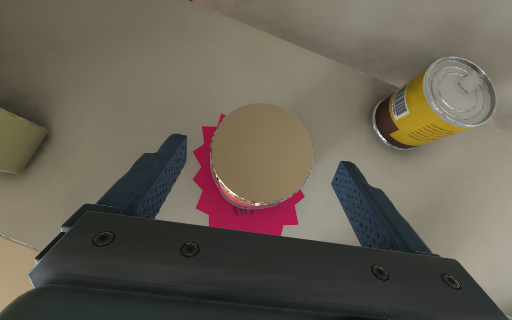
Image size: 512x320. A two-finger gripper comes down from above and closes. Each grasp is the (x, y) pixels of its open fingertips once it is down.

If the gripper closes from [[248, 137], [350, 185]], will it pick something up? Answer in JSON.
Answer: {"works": false, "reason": "finger_hits_object"}

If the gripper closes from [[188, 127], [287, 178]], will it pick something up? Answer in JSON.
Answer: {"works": false, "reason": "finger_hits_object"}

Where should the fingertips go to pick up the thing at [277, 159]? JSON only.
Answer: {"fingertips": [[208, 133], [308, 189]]}

